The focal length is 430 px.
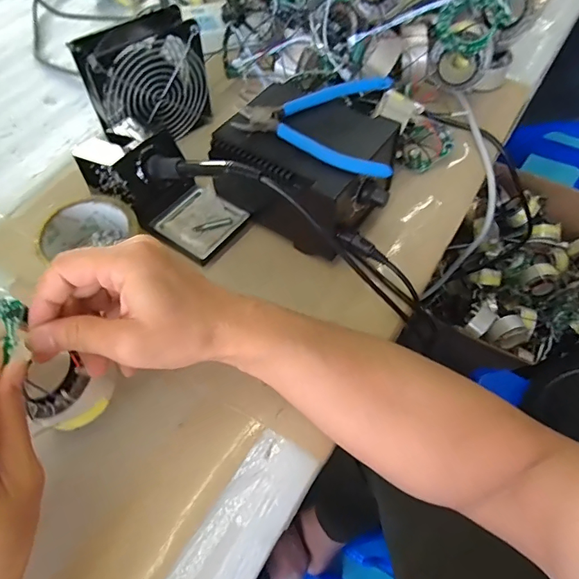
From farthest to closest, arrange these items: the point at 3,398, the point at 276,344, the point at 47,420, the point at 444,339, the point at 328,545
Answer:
the point at 328,545 → the point at 444,339 → the point at 47,420 → the point at 276,344 → the point at 3,398

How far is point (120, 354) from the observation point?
0.827 ft

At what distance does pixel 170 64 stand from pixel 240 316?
308 mm

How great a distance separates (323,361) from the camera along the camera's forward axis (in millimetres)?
289

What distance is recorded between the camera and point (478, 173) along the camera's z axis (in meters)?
0.489

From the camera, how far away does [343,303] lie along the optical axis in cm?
39.9

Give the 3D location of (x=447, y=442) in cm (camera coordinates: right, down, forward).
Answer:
(10.7, 10.4, 29.3)

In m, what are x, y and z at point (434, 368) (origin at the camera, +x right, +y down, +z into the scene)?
(0.109, 0.060, 0.326)

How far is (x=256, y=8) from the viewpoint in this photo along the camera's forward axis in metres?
0.580

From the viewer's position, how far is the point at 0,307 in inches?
10.42

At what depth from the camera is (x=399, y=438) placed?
0.296 meters

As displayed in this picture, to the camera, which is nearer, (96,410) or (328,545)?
(96,410)

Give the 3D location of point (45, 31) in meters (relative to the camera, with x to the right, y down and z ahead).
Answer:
(-0.353, -0.372, 0.634)

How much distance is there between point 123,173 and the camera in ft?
1.265

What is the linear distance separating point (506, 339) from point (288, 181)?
1.899ft

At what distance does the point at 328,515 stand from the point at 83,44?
800mm

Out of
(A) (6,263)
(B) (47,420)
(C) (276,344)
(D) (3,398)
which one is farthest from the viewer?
(A) (6,263)

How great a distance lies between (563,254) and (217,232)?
78.4cm

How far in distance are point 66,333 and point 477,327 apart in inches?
26.11

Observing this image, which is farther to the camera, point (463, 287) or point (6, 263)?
point (463, 287)

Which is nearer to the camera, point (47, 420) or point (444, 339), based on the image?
point (47, 420)

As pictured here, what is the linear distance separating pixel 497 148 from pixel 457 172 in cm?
6.4

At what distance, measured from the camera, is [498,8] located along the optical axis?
42.8 centimetres
